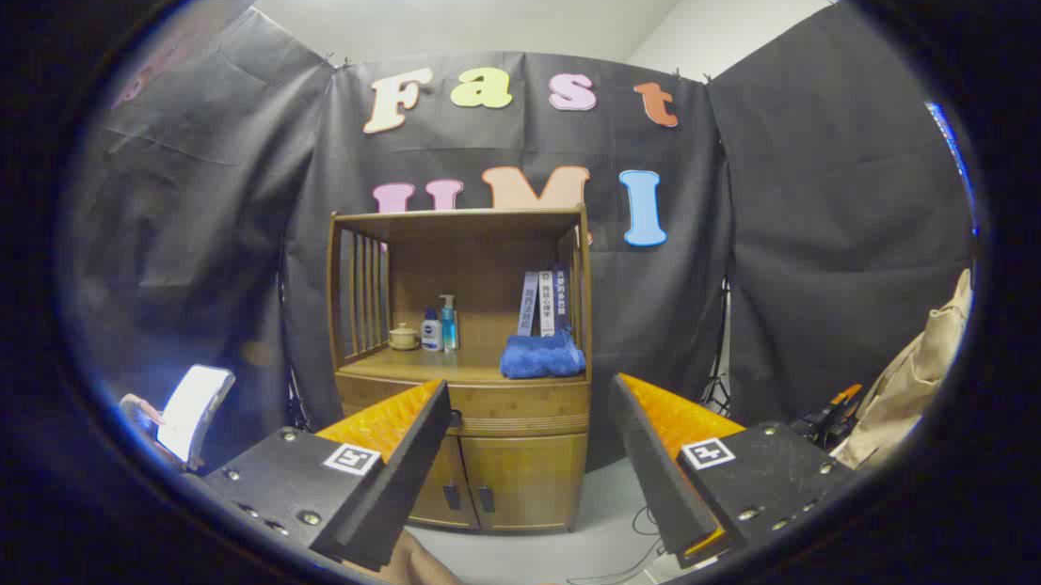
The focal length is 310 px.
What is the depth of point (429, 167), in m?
0.953
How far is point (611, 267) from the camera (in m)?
1.002
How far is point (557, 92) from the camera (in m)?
1.038
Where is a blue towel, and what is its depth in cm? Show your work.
Pixel: (539, 356)
Endpoints: (502, 356), (582, 353)
Size in pixels = √((582 - 502)² + (356 - 353)²) = 80 px
Real size ≈ 16.3 cm
Depth = focal length · real size / size in pixels = 310 · 16.3 / 80 = 63.2 cm
